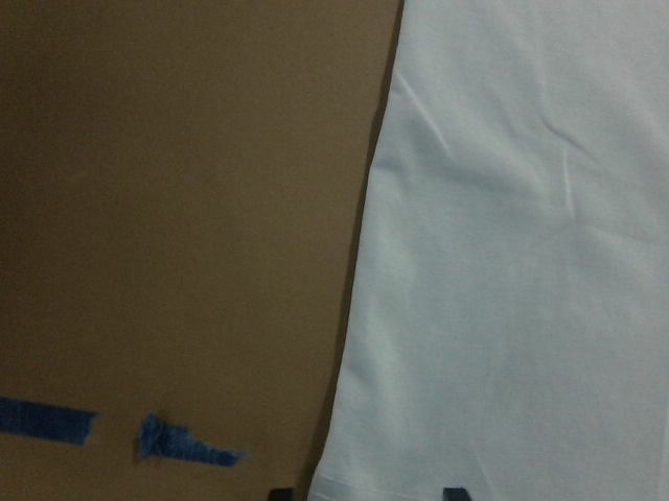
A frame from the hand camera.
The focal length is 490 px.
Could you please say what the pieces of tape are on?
The flat brown surface

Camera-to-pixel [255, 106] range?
about 18 cm

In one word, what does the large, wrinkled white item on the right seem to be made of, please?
Fabric

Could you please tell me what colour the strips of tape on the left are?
The strips of tape are blue.

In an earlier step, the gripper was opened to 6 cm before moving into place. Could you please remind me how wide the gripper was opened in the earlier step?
6 cm

